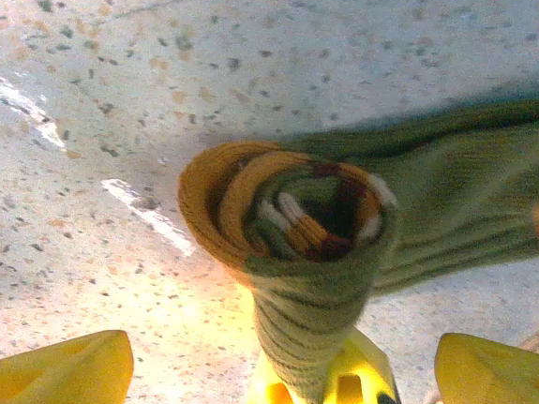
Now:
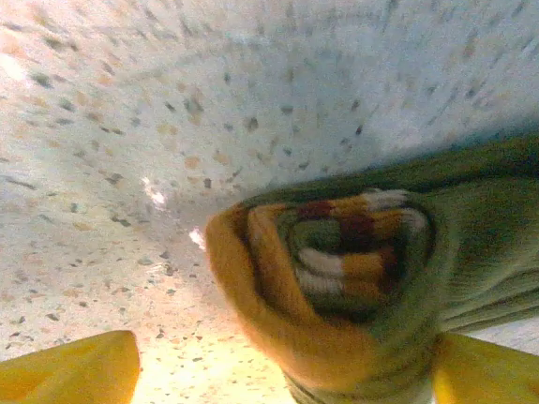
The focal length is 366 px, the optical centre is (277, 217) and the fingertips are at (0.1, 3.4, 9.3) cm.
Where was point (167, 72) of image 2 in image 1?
[160, 7]
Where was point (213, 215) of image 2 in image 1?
[194, 150]
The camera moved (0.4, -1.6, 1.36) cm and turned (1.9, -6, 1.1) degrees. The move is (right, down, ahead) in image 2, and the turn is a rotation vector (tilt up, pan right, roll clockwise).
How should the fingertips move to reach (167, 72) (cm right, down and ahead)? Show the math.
Match in image 1: (160, 7)
Lens distortion: small
Without the rotation = (160, 7) rotated by (-1.9, 6, -1.1) degrees = (199, 30)
Parallax in y = 30 − 72 = -42 px
Pixels from centre = 30 − 217 = -187 px
Depth = (focal length × move down − pixels from centre × move ahead) / parallax = (366 × (-1.6) − (-187) × 1.36) / (-42) = (-585.6 − (-254.32)) / (-42) = -331.28 / (-42) = 7.9 cm
Right of the camera = (x − centre x) × depth / focal length = (167 − 277) × 7.9 / 366 = -2.4 cm
Down from the camera = (y − centre y) × depth / focal length = (72 − 217) × 7.9 / 366 = -3.1 cm
From the fingertips = (right, down, depth) − fingertips = (-2.4, -3.1, 7.9) − (0.1, 3.4, 9.3) = (-2.5, -6.5, -1.4) cm
Is that point where the fingertips would close? no
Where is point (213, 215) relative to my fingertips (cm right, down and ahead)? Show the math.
Match in image 1: (194, 150)
Lens distortion: small
Without the rotation = (194, 150) rotated by (-1.9, 6, -1.1) degrees = (233, 165)
Parallax in y = 165 − 215 = -50 px
Pixels from centre = 165 − 217 = -52 px
Depth = (focal length × move down − pixels from centre × move ahead) / parallax = (366 × (-1.6) − (-52) × 1.36) / (-50) = (-585.6 − (-70.72)) / (-50) = -514.88 / (-50) = 10.3 cm
Right of the camera = (x − centre x) × depth / focal length = (213 − 277) × 10.3 / 366 = -1.8 cm
Down from the camera = (y − centre y) × depth / focal length = (215 − 217) × 10.3 / 366 = -0.1 cm
From the fingertips = (right, down, depth) − fingertips = (-1.8, -0.1, 10.3) − (0.1, 3.4, 9.3) = (-1.9, -3.5, 1.0) cm
Is that point where the fingertips would close? no
